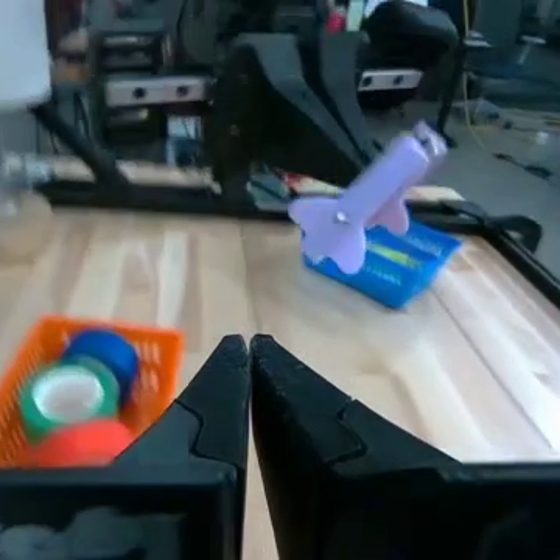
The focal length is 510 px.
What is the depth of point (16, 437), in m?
0.335
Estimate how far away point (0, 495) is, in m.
0.034
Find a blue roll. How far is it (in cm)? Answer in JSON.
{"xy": [97, 343], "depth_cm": 36.0}
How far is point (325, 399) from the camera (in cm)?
7.6
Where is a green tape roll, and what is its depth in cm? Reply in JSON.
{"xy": [69, 395], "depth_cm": 32.8}
